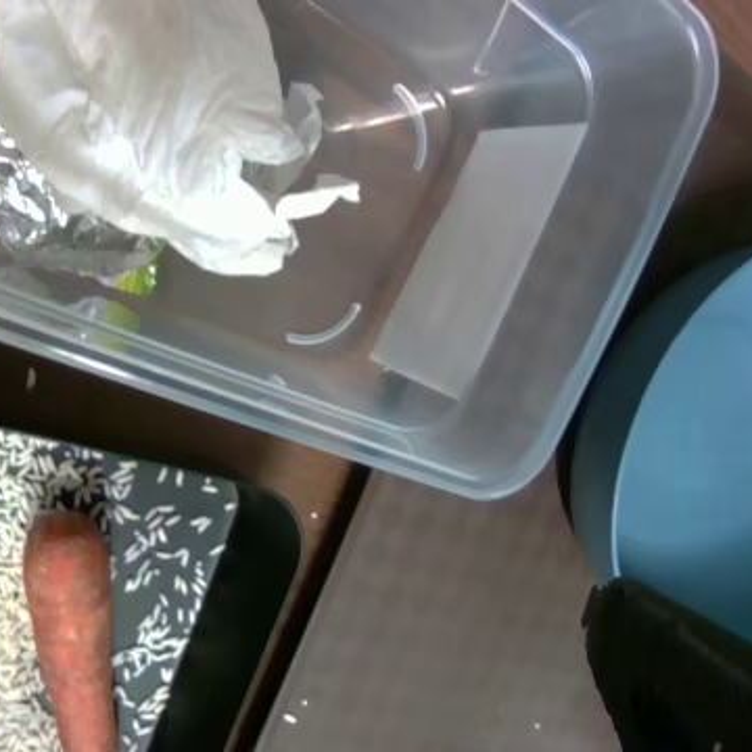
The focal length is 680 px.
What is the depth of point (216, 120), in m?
0.15
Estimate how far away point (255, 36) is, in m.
0.15
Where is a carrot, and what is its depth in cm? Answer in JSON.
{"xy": [67, 556], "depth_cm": 21.1}
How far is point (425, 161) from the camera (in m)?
0.25
